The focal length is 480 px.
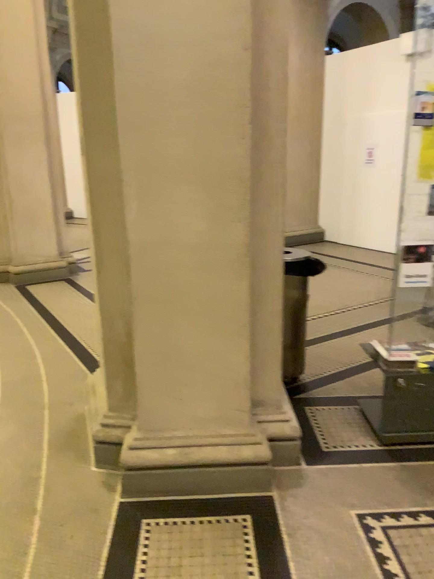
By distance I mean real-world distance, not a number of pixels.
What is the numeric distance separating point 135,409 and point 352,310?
10.2 feet

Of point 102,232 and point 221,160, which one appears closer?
point 221,160

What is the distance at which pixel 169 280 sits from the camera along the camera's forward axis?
6.78ft

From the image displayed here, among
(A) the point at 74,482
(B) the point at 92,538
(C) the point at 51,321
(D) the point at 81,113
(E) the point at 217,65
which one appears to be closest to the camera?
(E) the point at 217,65

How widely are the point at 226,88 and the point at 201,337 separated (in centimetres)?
104

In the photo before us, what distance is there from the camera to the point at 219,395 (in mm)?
2225

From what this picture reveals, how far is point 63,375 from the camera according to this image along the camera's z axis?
11.3 ft

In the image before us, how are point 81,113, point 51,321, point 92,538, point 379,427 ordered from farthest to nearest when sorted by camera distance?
point 51,321 > point 379,427 > point 81,113 > point 92,538

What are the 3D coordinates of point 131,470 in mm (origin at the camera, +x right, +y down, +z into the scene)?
(-394, 868, 2221)

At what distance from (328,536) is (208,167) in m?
1.60

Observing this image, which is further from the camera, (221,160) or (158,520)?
(158,520)

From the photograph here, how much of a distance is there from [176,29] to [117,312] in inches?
48.8

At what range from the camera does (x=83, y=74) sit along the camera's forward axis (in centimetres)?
206

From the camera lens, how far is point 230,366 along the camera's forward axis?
2.19 m

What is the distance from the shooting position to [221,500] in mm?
2188

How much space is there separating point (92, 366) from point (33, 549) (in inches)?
70.2

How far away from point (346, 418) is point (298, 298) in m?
0.80

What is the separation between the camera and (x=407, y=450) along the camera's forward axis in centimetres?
250

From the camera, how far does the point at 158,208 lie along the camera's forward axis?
199 centimetres

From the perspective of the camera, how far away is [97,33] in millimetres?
1971

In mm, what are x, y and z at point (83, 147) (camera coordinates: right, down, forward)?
(-604, -620, 2184)

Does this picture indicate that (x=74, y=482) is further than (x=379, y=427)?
No

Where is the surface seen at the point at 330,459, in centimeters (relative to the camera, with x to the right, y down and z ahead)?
(59, 91, 247)
